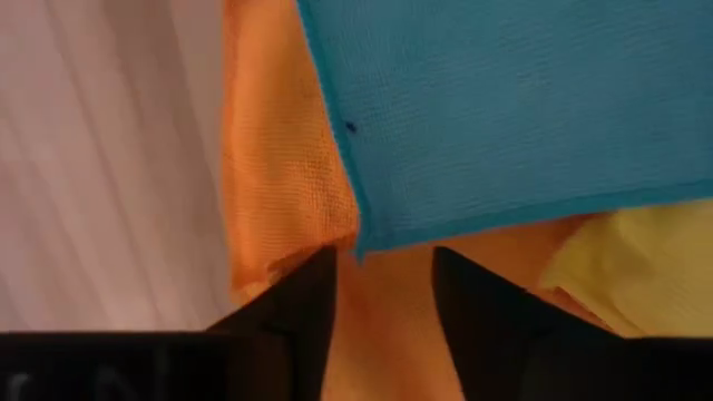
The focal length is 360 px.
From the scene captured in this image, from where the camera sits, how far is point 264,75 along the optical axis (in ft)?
0.361

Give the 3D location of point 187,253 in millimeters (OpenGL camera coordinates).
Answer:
(-74, -22, -156)

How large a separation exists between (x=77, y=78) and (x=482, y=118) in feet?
0.488

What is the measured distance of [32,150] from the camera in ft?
0.494

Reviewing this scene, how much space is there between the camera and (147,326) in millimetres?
175

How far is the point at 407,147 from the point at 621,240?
2.63 inches

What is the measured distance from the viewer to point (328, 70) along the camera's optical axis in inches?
4.07

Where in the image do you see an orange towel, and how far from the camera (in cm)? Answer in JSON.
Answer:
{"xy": [279, 167], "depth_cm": 11.6}

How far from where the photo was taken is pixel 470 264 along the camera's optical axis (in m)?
0.090

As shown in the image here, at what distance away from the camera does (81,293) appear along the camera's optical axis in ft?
0.570

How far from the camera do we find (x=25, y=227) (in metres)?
0.165

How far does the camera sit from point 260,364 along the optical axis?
41mm

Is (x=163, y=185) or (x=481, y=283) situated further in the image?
(x=163, y=185)

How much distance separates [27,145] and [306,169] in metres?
0.129

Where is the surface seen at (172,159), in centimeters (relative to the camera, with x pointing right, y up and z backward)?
(-7.4, 1.7, -14.1)

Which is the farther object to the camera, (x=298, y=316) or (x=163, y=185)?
(x=163, y=185)

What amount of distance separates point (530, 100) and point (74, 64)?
6.33 inches
